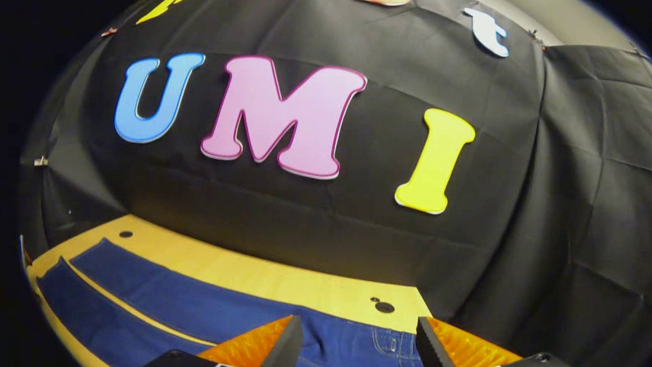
Does the camera see the black booth wall near x=343, y=225 at a greater distance than the jeans near x=197, y=313? Return a boolean. True
What distance separates pixel x=191, y=177 from the camera? A rough figure will do. Tell me briefly. Estimated at 22 in.
Hey, which is nearer the camera, pixel x=251, y=81 or pixel x=214, y=215? Tell me briefly. pixel x=251, y=81
is pixel x=212, y=137 further away than 15 in from cam
Return a boolean. True
What's the distance from my viewpoint to pixel x=475, y=106? A rough figure will do. Answer in a sentence. Its depth is about 21 in.
Checking: how far is pixel x=450, y=264 from my camera right now? A rough figure will do. Tell me briefly. Maybe 24 in.
Pixel x=206, y=103 closer than 8.3 in to the lens? Return a boolean. False
